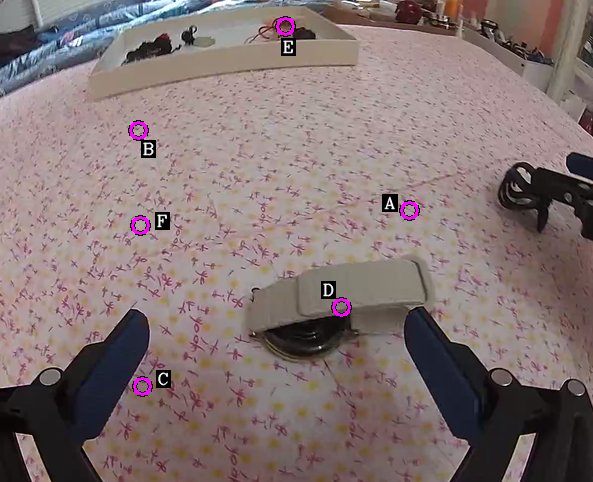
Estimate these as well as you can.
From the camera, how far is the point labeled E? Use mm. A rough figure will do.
418
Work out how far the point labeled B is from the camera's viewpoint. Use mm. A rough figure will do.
245
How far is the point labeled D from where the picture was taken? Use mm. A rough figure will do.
124
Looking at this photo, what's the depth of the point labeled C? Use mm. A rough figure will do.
122
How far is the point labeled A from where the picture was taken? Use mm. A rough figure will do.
199
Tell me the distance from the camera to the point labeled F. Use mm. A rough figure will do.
180
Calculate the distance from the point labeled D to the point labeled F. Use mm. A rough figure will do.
133
